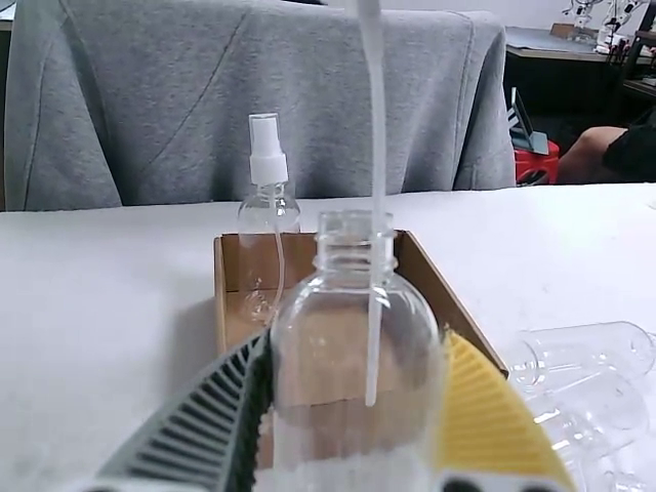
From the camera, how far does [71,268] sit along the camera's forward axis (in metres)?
0.39

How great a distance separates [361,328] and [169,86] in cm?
42.3

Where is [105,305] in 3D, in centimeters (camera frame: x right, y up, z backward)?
(-17.1, -4.5, -35.3)

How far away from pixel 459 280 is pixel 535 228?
14.2 cm

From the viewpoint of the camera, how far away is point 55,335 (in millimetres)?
324

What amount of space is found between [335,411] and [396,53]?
437 millimetres

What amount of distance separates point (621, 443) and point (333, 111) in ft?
1.25

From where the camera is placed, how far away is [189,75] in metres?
0.44

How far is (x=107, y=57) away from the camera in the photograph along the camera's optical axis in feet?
1.41

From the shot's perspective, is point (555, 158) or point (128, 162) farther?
point (555, 158)

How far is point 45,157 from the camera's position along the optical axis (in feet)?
1.52

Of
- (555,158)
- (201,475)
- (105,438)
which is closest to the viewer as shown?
(201,475)

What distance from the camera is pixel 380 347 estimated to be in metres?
0.10

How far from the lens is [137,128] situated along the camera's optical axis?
470 mm

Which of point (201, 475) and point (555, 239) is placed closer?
point (201, 475)

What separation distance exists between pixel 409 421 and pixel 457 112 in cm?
48.8

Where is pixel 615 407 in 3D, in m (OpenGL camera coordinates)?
(0.181, -0.102, -0.294)

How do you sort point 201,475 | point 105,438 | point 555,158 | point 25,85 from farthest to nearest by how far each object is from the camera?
1. point 555,158
2. point 25,85
3. point 105,438
4. point 201,475

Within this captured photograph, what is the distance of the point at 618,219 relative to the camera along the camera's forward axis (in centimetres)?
51.8

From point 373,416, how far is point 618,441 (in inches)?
9.89

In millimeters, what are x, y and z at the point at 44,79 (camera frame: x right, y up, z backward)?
(-260, 152, -422)

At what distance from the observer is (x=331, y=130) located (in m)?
0.51

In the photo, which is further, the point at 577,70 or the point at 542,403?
the point at 577,70
